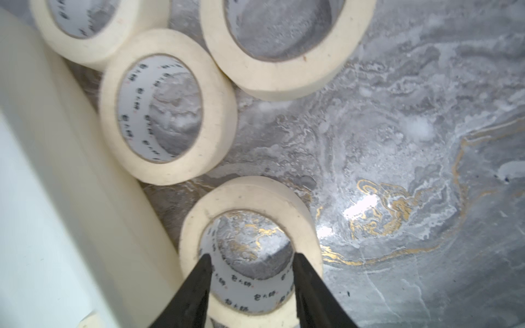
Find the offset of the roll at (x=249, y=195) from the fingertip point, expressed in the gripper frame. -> To get to the roll at (x=249, y=195): 4 millimetres to the left, 5 millimetres up and 49 millimetres forward.
